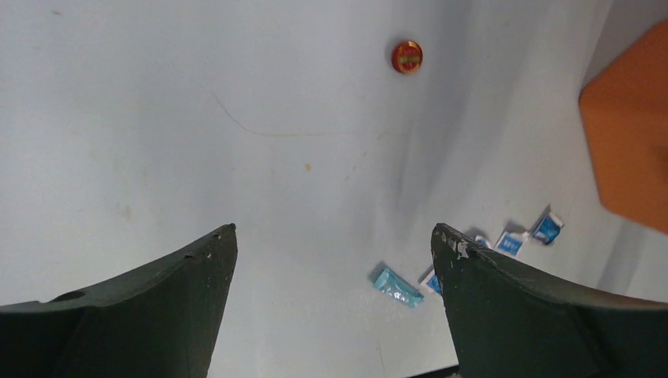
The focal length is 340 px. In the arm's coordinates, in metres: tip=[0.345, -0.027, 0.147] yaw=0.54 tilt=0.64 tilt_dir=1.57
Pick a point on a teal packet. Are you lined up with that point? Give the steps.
Teal packet: pixel (391, 283)
Going straight down, the gripper lands at: (272, 161)
Gap right in the image ~ 0.117 m
Gap up in the image ~ -0.145 m
Image right, in the arm's axes = (cos(yaw), sin(yaw)) = (cos(0.54), sin(0.54)) = (0.858, 0.514)
Image up, in the arm's axes = (-sin(yaw), cos(yaw)) = (-0.514, 0.858)
Move = gap right * image right + gap up * image up = 0.117 * (0.858, 0.514) + (-0.145) * (-0.514, 0.858) = (0.175, -0.064) m
Target = tip + move = (0.345, -0.027) + (0.175, -0.064) = (0.520, -0.091) m
Length of the move = sqrt(0.175**2 + (-0.064)**2) = 0.186 m
Lined up (within 0.02 m)? 0.186 >= 0.02, so no
